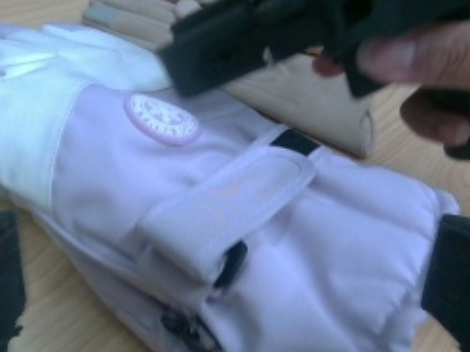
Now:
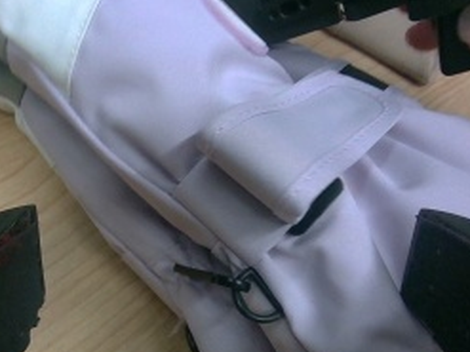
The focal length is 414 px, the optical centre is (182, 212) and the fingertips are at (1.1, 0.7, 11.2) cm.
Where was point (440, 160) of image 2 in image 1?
[355, 210]
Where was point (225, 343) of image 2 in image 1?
out of view
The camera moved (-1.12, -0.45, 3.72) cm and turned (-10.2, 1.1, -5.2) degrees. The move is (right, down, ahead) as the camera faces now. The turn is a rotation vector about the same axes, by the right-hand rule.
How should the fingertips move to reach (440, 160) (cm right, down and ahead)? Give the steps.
In image 1: (355, 210)
Lens distortion: small
With the camera's turn undone = (355, 210) rotated by (10.2, -1.1, 5.2) degrees = (351, 151)
Shift in x = 351 - 440 = -89 px
Pixels from centre = 351 - 182 = 169 px
Depth = (focal length * move right - pixels from centre * move ahead) / shift = (414 * (-1.12) - 169 * 3.72) / (-89) = (-463.68 - 628.68) / (-89) = -1092.36 / (-89) = 12.3 cm
Right of the camera = (x - centre x) * depth / focal length = (440 - 182) * 12.3 / 414 = 7.7 cm
Down from the camera = (y - centre y) * depth / focal length = (160 - 212) * 12.3 / 414 = -1.5 cm
Offset = (right, down, depth) - fingertips = (7.7, -1.5, 12.3) - (1.1, 0.7, 11.2) = (6.6, -2.2, 1.1) cm
If I closed now, would that point be between the fingertips? no
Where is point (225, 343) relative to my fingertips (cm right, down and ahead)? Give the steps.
In image 1: out of view, so can't triangulate
Estimated depth: about 10.9 cm
Right of the camera = (x - centre x) * depth / focal length = (225 - 182) * 10.9 / 414 = 1.1 cm
Down from the camera = (y - centre y) * depth / focal length = (343 - 212) * 10.9 / 414 = 3.4 cm
Offset = (right, down, depth) - fingertips = (1.1, 3.4, 10.9) - (1.1, 0.7, 11.2) = (0.0, 2.7, -0.3) cm
If I closed now, would that point be between the fingertips? no
